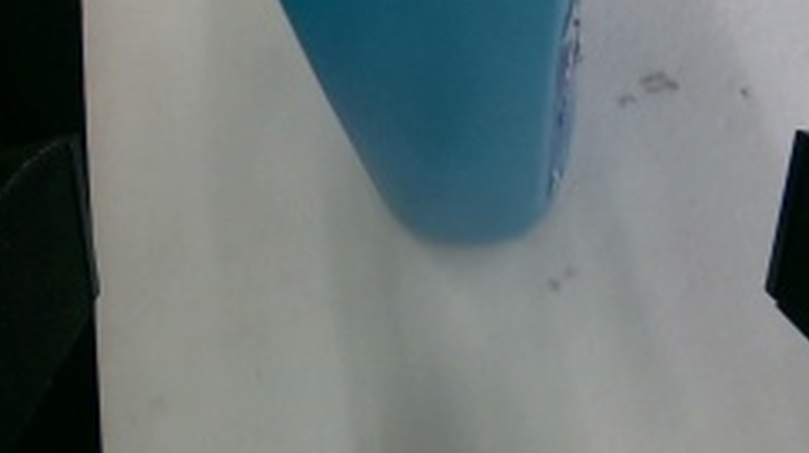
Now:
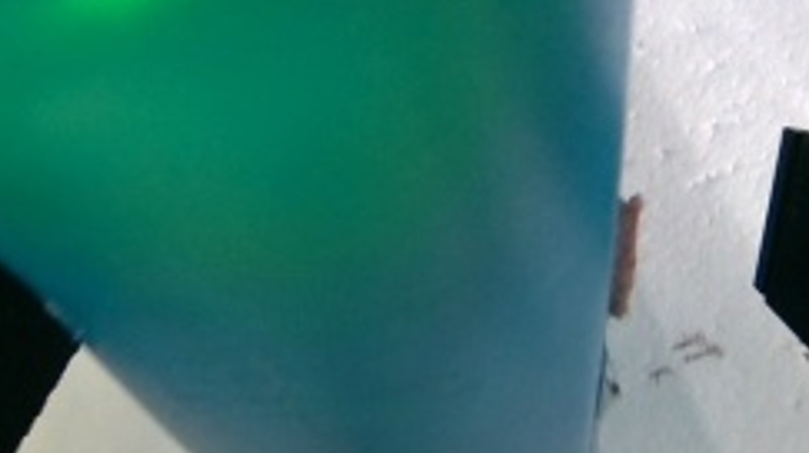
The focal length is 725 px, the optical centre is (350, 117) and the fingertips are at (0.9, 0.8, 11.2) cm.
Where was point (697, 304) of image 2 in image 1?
[664, 51]
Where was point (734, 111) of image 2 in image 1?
out of view
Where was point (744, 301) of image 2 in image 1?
[702, 50]
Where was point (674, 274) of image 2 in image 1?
[650, 29]
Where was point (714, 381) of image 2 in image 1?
[666, 109]
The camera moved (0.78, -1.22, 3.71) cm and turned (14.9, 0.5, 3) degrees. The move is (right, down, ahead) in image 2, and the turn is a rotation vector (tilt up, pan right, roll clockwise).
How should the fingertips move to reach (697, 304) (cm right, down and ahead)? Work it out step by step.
In image 1: (664, 51)
Lens distortion: small
With the camera's turn undone = (664, 51) rotated by (-14.9, -0.5, -3) degrees = (660, 224)
Disparity in y = 224 - 304 = -80 px
Pixels from centre = 224 - 117 = 107 px
Depth = (focal length * move down - pixels from centre * move ahead) / disparity = (725 * (-1.22) - 107 * 3.71) / (-80) = (-884.5 - 396.97) / (-80) = -1281.47 / (-80) = 16.0 cm
Right of the camera = (x - centre x) * depth / focal length = (697 - 350) * 16.0 / 725 = 7.7 cm
Down from the camera = (y - centre y) * depth / focal length = (304 - 117) * 16.0 / 725 = 4.1 cm
From the fingertips = (right, down, depth) - fingertips = (7.7, 4.1, 16.0) - (0.9, 0.8, 11.2) = (6.8, 3.3, 4.8) cm
Would the fingertips close on that exact spot? no
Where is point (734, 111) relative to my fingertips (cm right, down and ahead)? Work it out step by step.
In image 1: out of view, so can't triangulate
Depth by eye ≈ 18.5 cm
Right of the camera = (x - centre x) * depth / focal length = (734 - 350) * 18.5 / 725 = 9.8 cm
Down from the camera = (y - centre y) * depth / focal length = (111 - 117) * 18.5 / 725 = -0.2 cm
From the fingertips = (right, down, depth) - fingertips = (9.8, -0.2, 18.5) - (0.9, 0.8, 11.2) = (8.9, -1.0, 7.3) cm
Would the fingertips close on that exact spot? no
